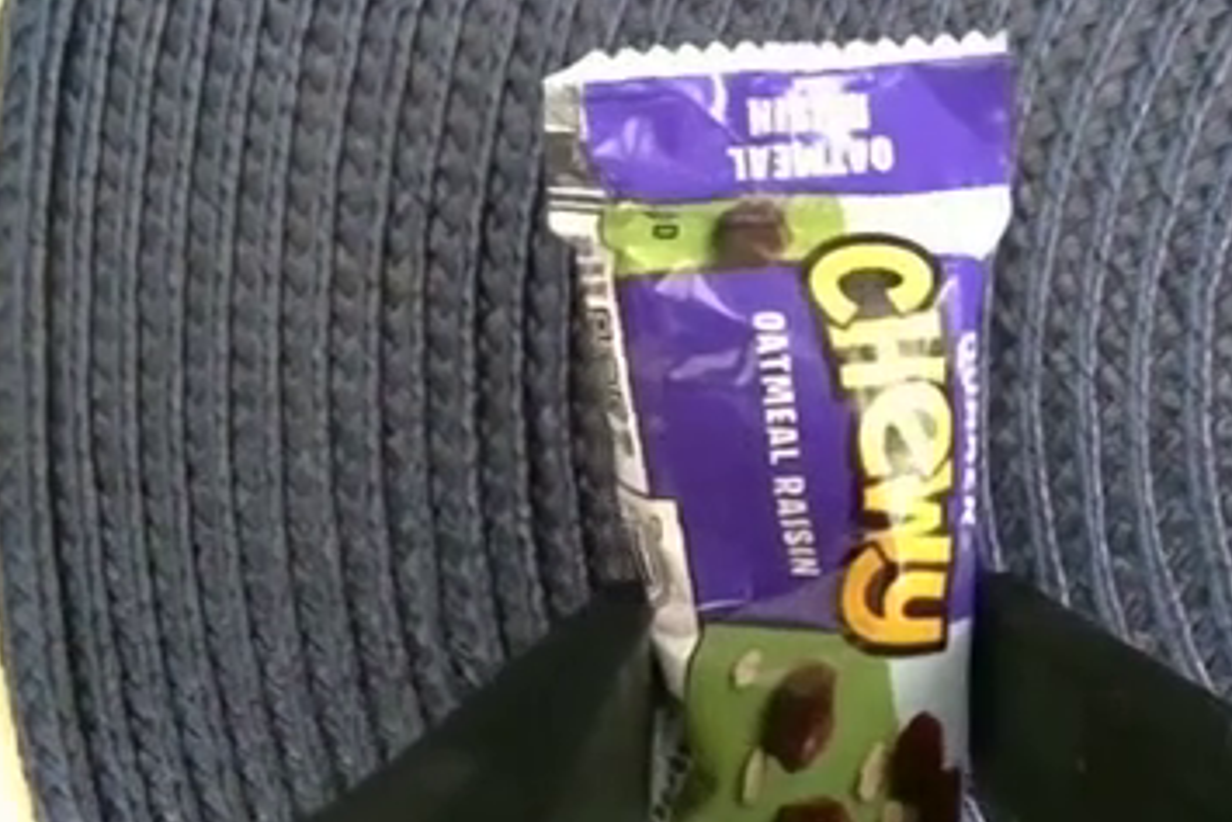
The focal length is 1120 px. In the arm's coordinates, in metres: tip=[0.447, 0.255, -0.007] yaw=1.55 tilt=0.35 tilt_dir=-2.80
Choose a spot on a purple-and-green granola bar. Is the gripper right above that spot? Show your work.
Purple-and-green granola bar: at (796, 553)
Going straight down, the gripper lands at: (802, 619)
Offset right in the image ≈ 0.001 m
Offset up in the image ≈ 0.010 m
Image right, in the arm's axes = (cos(yaw), sin(yaw)) = (cos(1.55), sin(1.55)) = (0.021, 1.000)
Image up, in the arm's axes = (-sin(yaw), cos(yaw)) = (-1.000, 0.021)
Move = offset right × image right + offset up × image up = 0.001 × (0.021, 1.000) + 0.010 × (-1.000, 0.021) = (-0.010, 0.001) m
Target = tip + move = (0.447, 0.255) + (-0.010, 0.001) = (0.437, 0.256) m
Distance to move = √((-0.010)² + 0.001²) = 0.010 m
Lined up (within 0.02 m)? 0.010 < 0.02, so yes
